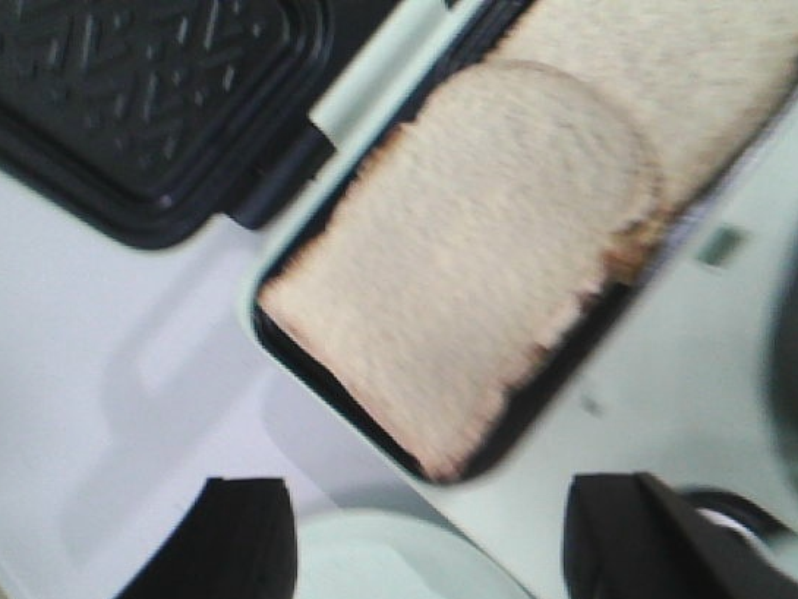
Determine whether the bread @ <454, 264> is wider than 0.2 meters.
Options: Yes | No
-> No
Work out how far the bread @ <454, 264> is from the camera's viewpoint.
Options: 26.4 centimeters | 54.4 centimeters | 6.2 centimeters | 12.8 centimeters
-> 26.4 centimeters
